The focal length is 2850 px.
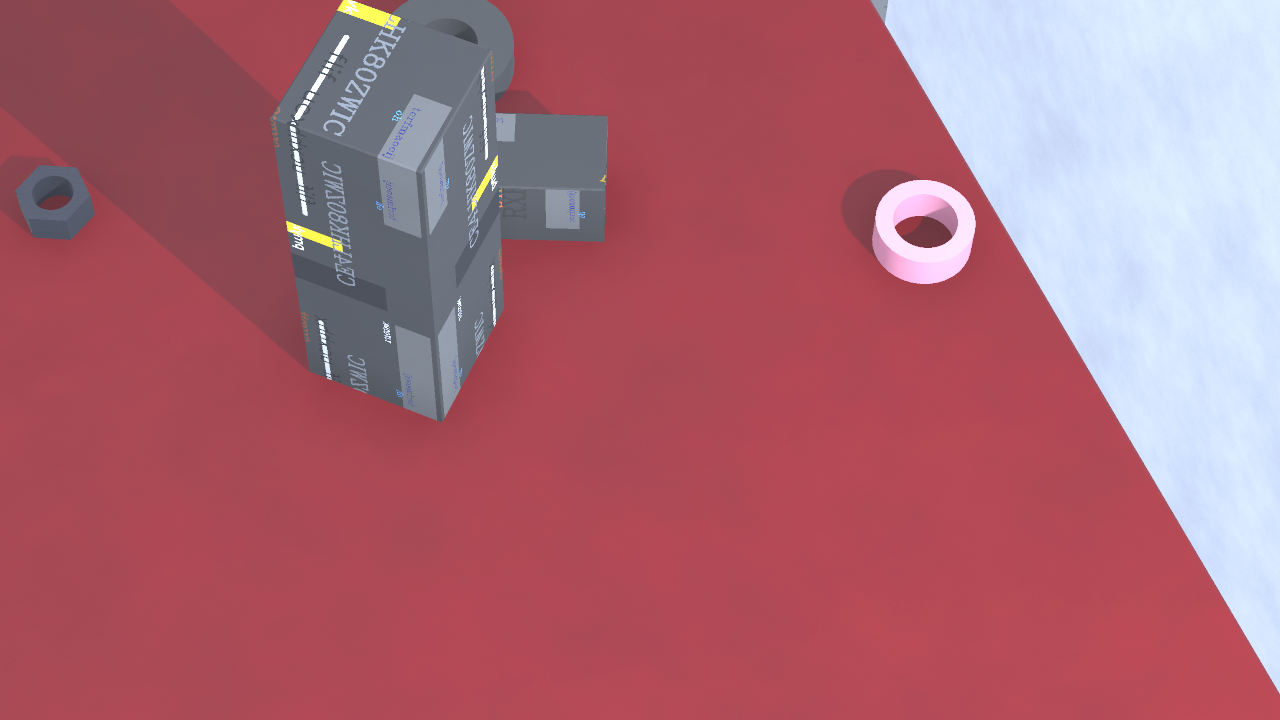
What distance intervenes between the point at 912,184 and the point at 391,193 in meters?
0.32

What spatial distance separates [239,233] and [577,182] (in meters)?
0.17

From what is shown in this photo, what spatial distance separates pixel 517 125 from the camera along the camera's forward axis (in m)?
1.39

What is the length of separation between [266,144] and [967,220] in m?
0.35

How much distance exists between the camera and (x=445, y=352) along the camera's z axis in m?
1.31

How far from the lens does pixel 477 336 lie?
1.36 m

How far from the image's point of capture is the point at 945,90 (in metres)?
1.83

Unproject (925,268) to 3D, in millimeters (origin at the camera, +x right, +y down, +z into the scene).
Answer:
(139, -45, 1389)

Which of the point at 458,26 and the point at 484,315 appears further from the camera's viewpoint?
the point at 458,26

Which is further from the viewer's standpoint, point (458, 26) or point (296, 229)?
point (458, 26)

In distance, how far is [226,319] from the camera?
1383mm

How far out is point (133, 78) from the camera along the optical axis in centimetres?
145.8

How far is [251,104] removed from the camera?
145.1 centimetres

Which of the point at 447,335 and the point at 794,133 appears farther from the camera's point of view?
the point at 794,133

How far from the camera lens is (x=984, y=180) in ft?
5.95

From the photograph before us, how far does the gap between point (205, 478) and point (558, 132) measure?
24.0 centimetres

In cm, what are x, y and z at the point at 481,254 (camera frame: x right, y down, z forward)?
(-7.3, -4.9, 131.3)
